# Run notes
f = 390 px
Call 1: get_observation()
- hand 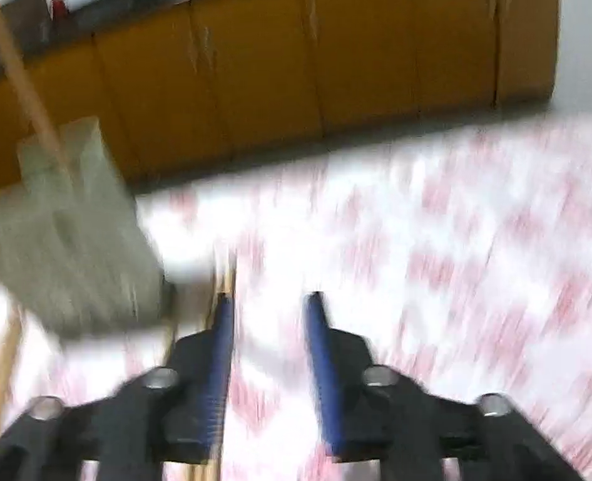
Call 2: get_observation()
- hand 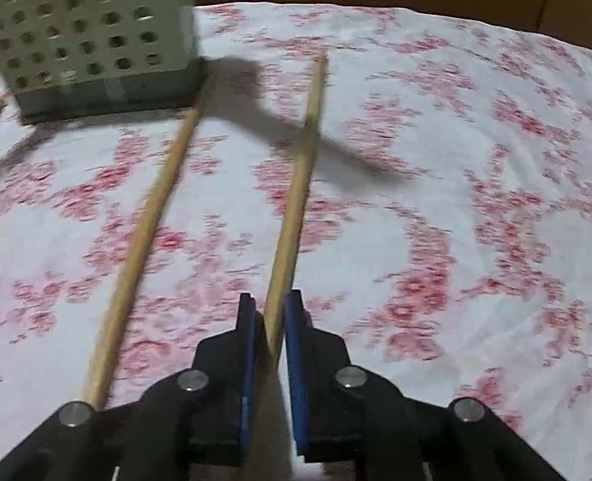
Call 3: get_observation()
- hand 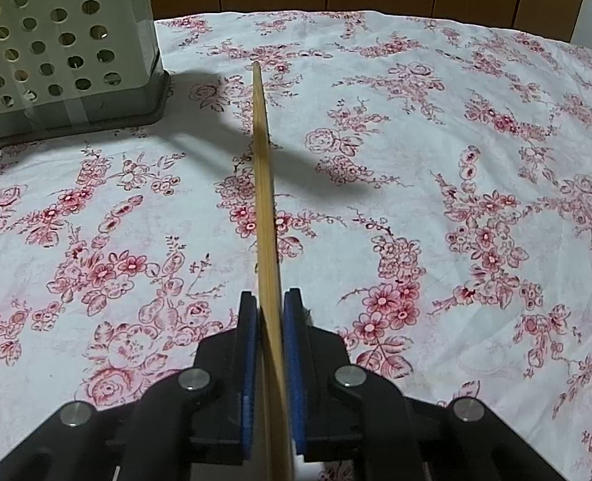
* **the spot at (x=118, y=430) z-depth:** 6.6 centimeters.
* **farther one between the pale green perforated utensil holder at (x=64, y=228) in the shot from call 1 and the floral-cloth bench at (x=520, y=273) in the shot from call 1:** The floral-cloth bench.
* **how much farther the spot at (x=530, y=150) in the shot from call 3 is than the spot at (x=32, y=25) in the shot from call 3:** 5.9 centimeters.
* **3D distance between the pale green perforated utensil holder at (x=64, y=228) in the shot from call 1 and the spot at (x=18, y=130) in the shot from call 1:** 152.8 centimeters.
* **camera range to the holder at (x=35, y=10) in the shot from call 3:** 12.8 centimeters.
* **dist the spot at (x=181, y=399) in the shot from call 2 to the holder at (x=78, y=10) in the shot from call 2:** 18.6 centimeters.
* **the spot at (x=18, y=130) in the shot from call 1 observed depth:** 125.6 centimeters.
